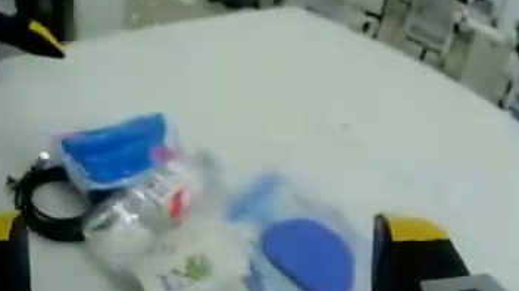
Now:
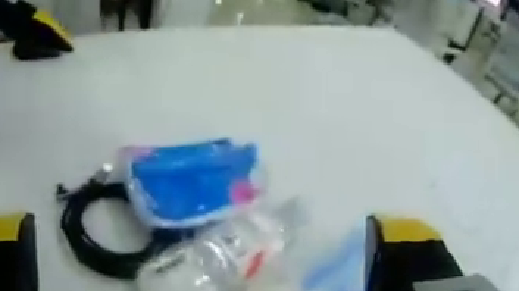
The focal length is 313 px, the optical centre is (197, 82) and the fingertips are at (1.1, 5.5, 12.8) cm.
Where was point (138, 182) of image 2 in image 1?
[70, 157]
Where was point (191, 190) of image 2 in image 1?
[117, 157]
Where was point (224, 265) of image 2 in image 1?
[151, 206]
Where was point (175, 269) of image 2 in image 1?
[115, 222]
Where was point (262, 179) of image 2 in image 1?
[174, 140]
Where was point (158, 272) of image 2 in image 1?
[100, 228]
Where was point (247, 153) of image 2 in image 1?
[157, 120]
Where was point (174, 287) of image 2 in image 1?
[115, 235]
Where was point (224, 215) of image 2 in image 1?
[147, 172]
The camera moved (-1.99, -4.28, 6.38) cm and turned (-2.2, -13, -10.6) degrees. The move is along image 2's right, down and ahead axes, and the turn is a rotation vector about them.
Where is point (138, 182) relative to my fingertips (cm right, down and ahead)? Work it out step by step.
Match in image 1: (70, 157)
Lens distortion: large, but it mostly cancels out here
Without the rotation = (70, 157) rotated by (2.2, 13, 10.6) degrees = (138, 123)
Parallax in y = 123 - 182 = -59 px
Pixels from centre = 123 - 82 = 41 px
Depth = (focal length × move down - pixels from centre × move ahead) / parallax = (313 × (-4.28) - 41 × 6.38) / (-59) = (-1339.64 - 261.58) / (-59) = -1601.22 / (-59) = 27.1 cm
Right of the camera ≈ -5.4 cm
Down from the camera ≈ 9.2 cm
From the fingertips = (right, down, depth) - fingertips = (-5.4, 9.2, 27.1) - (1.1, 5.5, 12.8) = (-6.5, 3.7, 14.3) cm
Between the fingers? no
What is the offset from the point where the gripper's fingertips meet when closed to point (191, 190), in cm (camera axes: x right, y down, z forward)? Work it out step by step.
Match in image 1: (117, 157)
Lens distortion: small
Without the rotation = (117, 157) rotated by (2.2, 13, 10.6) degrees = (179, 133)
Parallax in y = 133 - 190 = -57 px
Pixels from centre = 133 - 82 = 51 px
Depth = (focal length × move down - pixels from centre × move ahead) / parallax = (313 × (-4.28) - 51 × 6.38) / (-57) = (-1339.64 - 325.38) / (-57) = -1665.02 / (-57) = 29.2 cm
Right of the camera ≈ -0.6 cm
Down from the camera ≈ 10.5 cm
From the fingertips = (right, down, depth) - fingertips = (-0.6, 10.5, 29.2) - (1.1, 5.5, 12.8) = (-1.7, 5.0, 16.4) cm
Between the fingers? no
